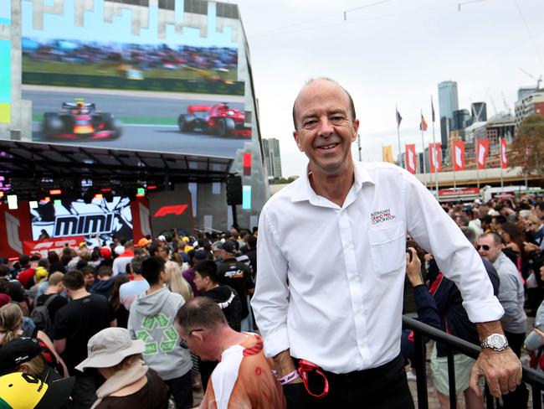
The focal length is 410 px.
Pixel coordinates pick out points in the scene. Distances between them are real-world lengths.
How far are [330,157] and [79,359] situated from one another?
12.6 ft

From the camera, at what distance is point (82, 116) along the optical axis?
16.3m

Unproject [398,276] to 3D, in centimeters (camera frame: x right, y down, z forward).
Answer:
(51, 29, 165)

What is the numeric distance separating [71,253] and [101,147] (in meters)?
7.95

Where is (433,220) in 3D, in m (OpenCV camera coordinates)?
(0.62, 0.06, 1.57)

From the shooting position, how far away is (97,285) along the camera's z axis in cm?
576

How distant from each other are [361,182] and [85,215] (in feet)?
76.0

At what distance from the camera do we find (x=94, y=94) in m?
16.8

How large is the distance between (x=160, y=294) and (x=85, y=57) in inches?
628

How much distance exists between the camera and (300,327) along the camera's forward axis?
5.51 feet

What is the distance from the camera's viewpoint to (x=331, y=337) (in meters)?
1.60

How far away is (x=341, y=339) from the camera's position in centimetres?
159

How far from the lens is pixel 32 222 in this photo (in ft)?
71.1

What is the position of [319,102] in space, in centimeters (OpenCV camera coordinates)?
(19, -41, 164)

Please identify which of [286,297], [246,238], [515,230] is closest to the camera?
[286,297]

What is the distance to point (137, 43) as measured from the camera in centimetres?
1747

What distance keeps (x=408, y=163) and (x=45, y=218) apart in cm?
2806

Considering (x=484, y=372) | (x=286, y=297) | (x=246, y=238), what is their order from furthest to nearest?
1. (x=246, y=238)
2. (x=286, y=297)
3. (x=484, y=372)

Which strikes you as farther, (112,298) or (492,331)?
(112,298)

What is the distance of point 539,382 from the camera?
132 cm

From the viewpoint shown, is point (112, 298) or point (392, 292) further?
point (112, 298)

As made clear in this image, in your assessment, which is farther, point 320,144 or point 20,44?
point 20,44

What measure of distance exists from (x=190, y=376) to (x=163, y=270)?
1.13m
